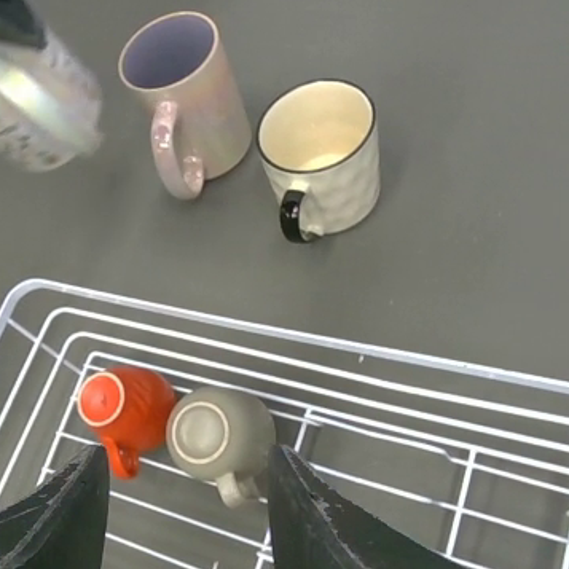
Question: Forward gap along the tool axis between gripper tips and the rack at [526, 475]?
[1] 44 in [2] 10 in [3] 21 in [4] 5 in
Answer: 4

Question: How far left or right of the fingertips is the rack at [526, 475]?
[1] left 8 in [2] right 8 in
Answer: 2

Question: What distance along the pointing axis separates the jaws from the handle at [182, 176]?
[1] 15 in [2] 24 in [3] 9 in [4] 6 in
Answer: 1

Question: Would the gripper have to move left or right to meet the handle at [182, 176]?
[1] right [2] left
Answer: 2

